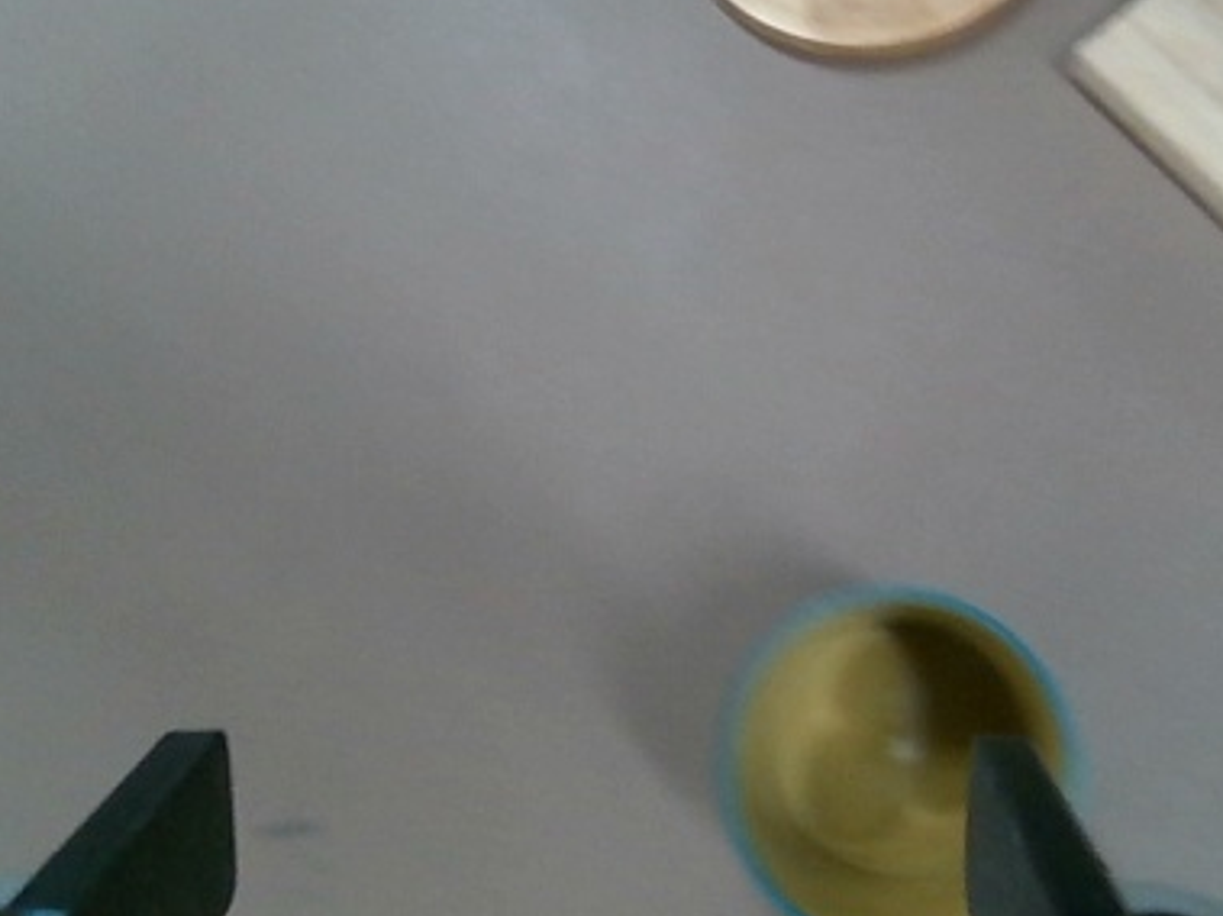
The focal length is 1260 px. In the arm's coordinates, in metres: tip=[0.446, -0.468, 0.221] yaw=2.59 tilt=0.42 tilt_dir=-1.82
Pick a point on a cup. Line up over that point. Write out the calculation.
Cup: pixel (856, 711)
Spot straight below the gripper: (751, 763)
Error right in the image ≈ 0.032 m
Error up in the image ≈ 0.014 m
Image right, in the arm's axes = (cos(yaw), sin(yaw)) = (cos(2.59), sin(2.59)) = (-0.852, 0.524)
Image up, in the arm's axes = (-sin(yaw), cos(yaw)) = (-0.524, -0.852)
Move = error right × image right + error up × image up = 0.032 × (-0.852, 0.524) + 0.014 × (-0.524, -0.852) = (-0.035, 0.005) m
New position = tip + move = (0.446, -0.468) + (-0.035, 0.005) = (0.411, -0.463) m
Length of the move = √((-0.035)² + 0.005²) = 0.035 m
Lined up already (within 0.02 m)? 0.035 ≥ 0.02, so no
